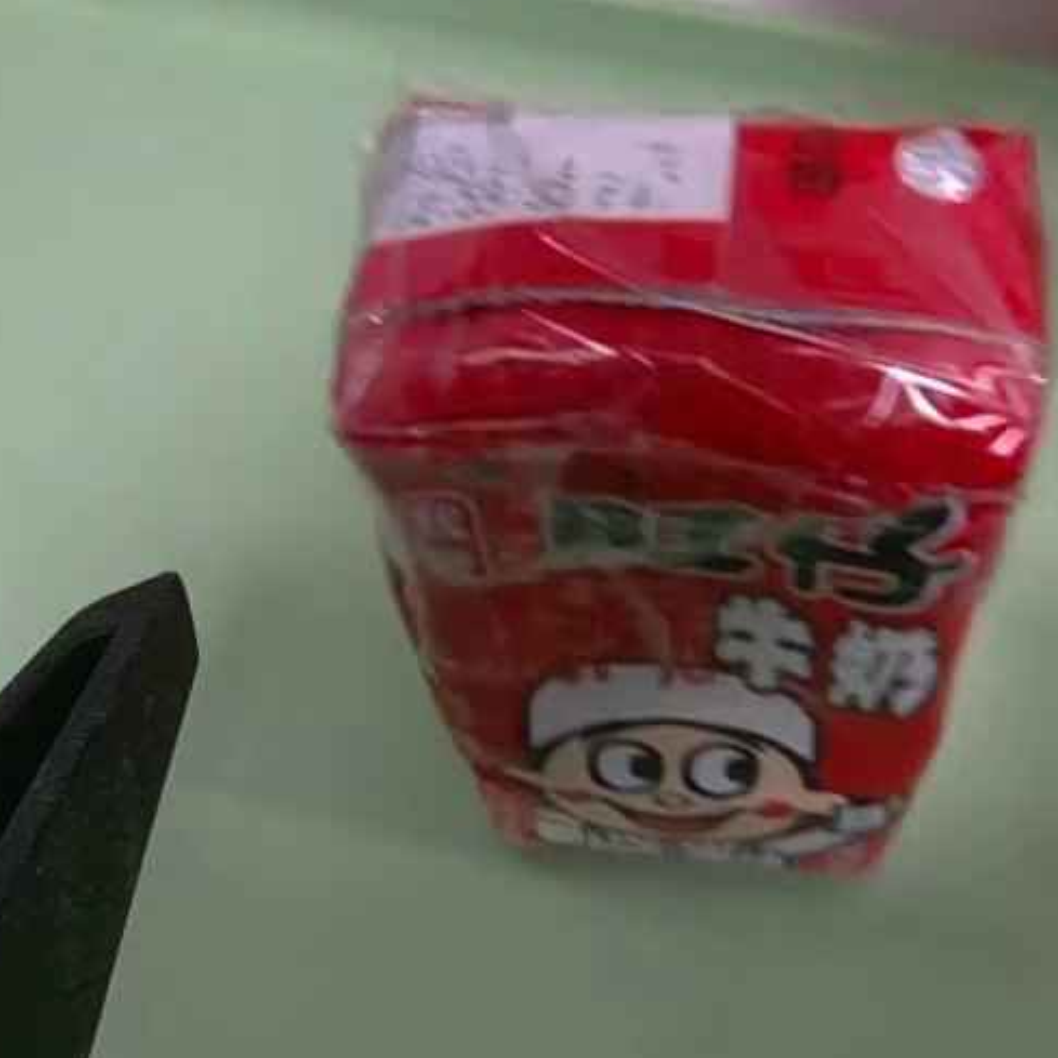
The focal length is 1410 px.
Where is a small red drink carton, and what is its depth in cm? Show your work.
Location: (699, 481)
Edge pixels: (364, 473), (1014, 503)
Apparent size = √((1014 - 364)² + (503 - 473)²) = 651 px
Actual size ≈ 4.4 cm
Distance = focal length · actual size / apparent size = 1410 · 4.4 / 651 = 9.5 cm
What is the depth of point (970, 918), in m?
0.167
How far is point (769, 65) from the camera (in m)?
0.209
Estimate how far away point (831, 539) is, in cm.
9.8
